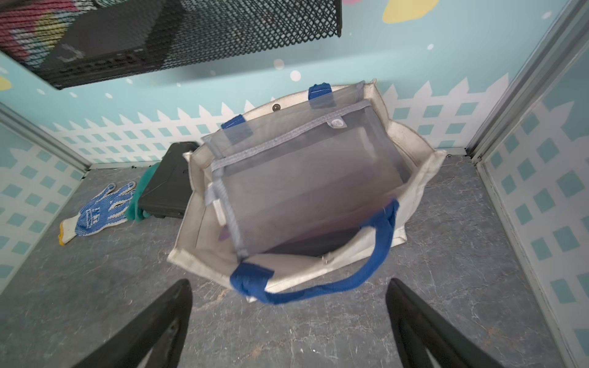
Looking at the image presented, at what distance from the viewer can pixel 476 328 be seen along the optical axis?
1.020 ft

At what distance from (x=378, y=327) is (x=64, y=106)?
2.877 feet

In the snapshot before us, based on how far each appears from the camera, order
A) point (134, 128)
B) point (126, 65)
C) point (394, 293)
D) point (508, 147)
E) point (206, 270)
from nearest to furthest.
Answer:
1. point (394, 293)
2. point (206, 270)
3. point (126, 65)
4. point (508, 147)
5. point (134, 128)

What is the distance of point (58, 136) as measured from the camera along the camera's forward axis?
2.142 feet

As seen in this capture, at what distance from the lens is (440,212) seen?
40.9cm

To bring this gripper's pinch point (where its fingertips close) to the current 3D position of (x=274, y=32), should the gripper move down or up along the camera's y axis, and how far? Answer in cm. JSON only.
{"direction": "up", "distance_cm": 17.5}

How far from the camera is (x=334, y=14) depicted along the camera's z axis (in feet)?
0.554

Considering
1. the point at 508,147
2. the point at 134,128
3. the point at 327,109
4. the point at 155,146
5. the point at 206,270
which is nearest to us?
the point at 206,270

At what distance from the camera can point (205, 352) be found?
0.361 meters

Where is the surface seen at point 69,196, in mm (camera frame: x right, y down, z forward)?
(-766, 58, 715)

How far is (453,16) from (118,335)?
0.466 metres

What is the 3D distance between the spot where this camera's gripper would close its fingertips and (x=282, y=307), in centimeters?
32.7

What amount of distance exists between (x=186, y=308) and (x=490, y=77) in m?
0.527

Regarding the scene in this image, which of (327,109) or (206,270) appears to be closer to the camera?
(206,270)

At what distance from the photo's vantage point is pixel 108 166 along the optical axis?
0.715m

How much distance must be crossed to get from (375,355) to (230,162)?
0.347 meters

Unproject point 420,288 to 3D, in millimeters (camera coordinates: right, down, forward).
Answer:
(222, 175, 351)

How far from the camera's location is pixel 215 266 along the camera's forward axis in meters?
0.207

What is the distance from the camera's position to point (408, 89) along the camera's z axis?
397 millimetres

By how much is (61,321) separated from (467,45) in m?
0.919

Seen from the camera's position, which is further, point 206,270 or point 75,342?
point 75,342

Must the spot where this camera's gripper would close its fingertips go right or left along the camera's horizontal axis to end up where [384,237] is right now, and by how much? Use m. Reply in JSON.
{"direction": "right", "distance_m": 0.087}

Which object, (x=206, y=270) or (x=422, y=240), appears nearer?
(x=206, y=270)

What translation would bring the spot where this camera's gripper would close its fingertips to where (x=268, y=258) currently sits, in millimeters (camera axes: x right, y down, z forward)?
(-25, 32, 135)

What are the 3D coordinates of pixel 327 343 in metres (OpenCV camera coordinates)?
(0.062, 0.250, 0.335)

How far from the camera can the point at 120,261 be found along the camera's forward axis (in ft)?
1.614
